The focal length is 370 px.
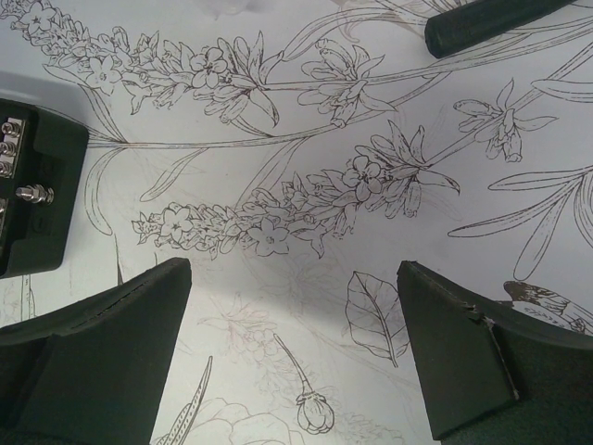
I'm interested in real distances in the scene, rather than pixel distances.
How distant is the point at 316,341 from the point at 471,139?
0.126 metres

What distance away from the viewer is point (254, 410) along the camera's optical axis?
18.9 cm

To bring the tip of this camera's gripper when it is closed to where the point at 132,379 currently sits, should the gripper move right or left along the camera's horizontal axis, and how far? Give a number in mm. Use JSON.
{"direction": "left", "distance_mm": 40}

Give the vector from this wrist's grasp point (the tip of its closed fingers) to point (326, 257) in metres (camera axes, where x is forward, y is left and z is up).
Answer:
(0.036, -0.019, 0.002)

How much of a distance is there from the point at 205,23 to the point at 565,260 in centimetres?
21.7

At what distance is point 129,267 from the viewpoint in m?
0.199

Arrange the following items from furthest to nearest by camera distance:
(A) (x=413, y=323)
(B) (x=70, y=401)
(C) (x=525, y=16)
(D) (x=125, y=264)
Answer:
(D) (x=125, y=264) > (C) (x=525, y=16) > (A) (x=413, y=323) > (B) (x=70, y=401)

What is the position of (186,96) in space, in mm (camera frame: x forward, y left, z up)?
(195, 61, 69)

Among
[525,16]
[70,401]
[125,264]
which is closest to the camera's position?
[70,401]

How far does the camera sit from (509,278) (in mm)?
173

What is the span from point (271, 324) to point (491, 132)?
144 millimetres

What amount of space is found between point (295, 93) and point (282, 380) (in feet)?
0.486

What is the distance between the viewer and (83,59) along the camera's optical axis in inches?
8.01

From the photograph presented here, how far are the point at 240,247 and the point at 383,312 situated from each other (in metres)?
0.080

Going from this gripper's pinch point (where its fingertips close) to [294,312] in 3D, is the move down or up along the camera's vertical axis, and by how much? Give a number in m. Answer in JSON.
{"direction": "down", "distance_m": 0.027}

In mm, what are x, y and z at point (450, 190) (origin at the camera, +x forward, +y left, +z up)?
(177, -74, 17)

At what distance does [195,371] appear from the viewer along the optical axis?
0.193m

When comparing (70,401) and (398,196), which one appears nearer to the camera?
(70,401)

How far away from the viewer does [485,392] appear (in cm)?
8.2

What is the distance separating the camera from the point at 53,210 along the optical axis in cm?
19.3

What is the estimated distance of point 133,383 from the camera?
0.327 ft

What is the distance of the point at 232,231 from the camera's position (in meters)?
0.191

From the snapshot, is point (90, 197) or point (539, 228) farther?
point (90, 197)

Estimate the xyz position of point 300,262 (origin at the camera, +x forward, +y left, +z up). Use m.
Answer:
(0.186, -0.001, -0.019)

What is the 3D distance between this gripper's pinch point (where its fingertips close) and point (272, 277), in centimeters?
4.1

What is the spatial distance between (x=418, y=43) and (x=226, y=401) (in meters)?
0.208

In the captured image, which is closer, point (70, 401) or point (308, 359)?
point (70, 401)
